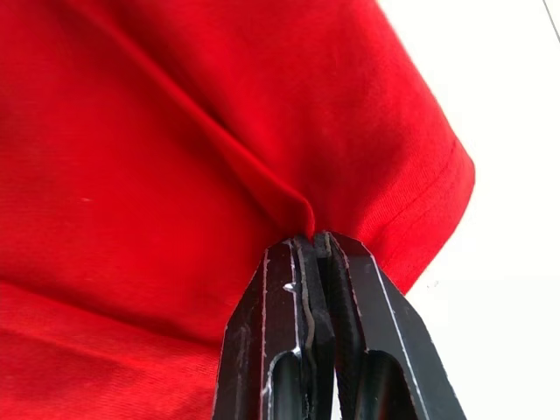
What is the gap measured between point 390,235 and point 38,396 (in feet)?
0.330

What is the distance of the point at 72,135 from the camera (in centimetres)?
8.3

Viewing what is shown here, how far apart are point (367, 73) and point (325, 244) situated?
0.154 ft

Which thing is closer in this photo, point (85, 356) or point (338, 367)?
point (338, 367)

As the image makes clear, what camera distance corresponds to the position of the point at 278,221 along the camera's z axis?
0.093 meters

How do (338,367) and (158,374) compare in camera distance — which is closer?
(338,367)

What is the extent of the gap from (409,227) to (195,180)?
6.1 centimetres

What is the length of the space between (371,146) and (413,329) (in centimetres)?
5.0

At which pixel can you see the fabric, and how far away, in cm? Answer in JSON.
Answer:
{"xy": [289, 206], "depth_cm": 9.2}

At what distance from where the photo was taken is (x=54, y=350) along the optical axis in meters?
0.084

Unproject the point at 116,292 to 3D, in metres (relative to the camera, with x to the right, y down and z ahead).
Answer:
(-0.042, 0.022, 0.089)

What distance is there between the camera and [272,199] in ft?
0.303

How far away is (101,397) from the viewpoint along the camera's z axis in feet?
0.290

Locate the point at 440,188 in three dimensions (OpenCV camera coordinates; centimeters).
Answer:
(4.7, -0.6, 9.9)

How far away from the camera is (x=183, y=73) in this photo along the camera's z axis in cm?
8.3

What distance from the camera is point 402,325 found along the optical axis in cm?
6.1

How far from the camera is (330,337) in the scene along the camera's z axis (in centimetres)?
6.2
